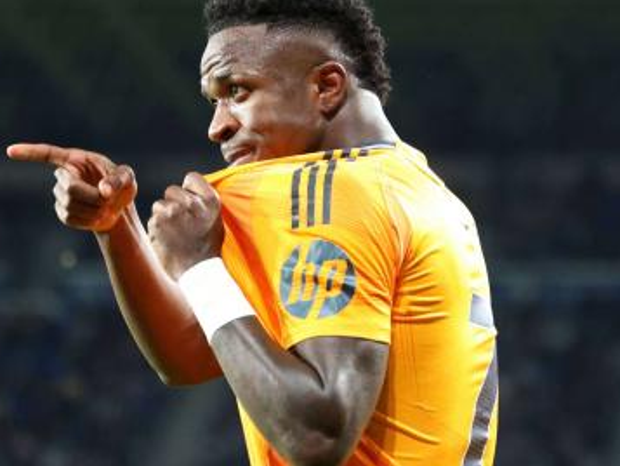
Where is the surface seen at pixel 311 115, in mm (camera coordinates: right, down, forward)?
(3, -182, 6197)

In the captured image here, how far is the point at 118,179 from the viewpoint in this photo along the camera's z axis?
609cm

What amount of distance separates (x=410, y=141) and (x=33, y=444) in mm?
9521

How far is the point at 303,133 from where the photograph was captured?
6193 mm

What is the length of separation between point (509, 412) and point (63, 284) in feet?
30.9

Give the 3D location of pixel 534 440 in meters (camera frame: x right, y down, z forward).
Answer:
(2.48, 2.30, 44.21)

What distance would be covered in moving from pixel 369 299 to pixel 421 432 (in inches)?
12.3

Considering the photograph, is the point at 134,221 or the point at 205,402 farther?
the point at 205,402

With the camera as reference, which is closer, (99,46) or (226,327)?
(226,327)

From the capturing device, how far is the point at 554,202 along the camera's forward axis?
168 feet

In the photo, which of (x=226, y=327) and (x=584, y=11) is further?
(x=584, y=11)

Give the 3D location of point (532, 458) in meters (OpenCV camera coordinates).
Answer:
(2.43, 2.46, 43.55)

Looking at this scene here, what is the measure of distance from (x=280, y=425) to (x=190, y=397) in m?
43.6

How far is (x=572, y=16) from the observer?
50037mm

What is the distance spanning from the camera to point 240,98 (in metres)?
6.24

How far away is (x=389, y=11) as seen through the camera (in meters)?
49.7

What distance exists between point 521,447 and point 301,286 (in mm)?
38182

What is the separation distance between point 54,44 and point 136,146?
6.59 ft

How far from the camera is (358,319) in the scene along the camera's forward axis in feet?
18.4

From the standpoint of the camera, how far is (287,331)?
569cm

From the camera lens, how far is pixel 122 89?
54853 millimetres
